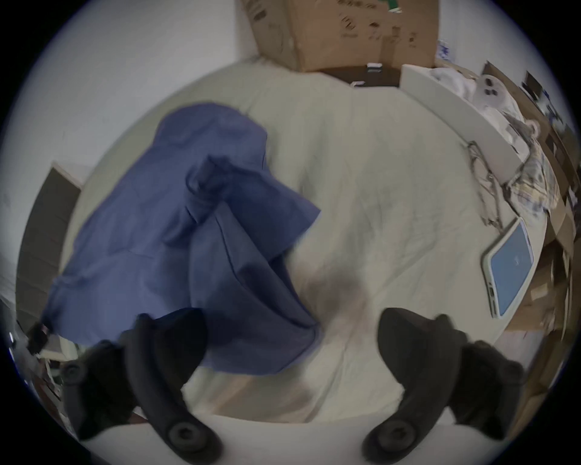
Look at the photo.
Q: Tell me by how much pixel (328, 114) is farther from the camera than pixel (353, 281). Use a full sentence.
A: Pixel (328, 114) is farther from the camera than pixel (353, 281) by 0.071 meters.
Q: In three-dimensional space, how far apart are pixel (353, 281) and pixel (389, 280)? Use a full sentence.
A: From pixel (353, 281) to pixel (389, 280) it is 0.028 meters.
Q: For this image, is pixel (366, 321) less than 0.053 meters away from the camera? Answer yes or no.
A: no
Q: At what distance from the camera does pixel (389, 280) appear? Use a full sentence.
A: The distance from the camera to pixel (389, 280) is 0.111 meters.
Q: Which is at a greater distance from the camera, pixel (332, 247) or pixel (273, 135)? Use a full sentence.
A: Of pixel (332, 247) and pixel (273, 135), the one with the larger depth is pixel (273, 135).
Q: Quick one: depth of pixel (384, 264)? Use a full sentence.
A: The z-distance from the camera to pixel (384, 264) is 0.115 meters.
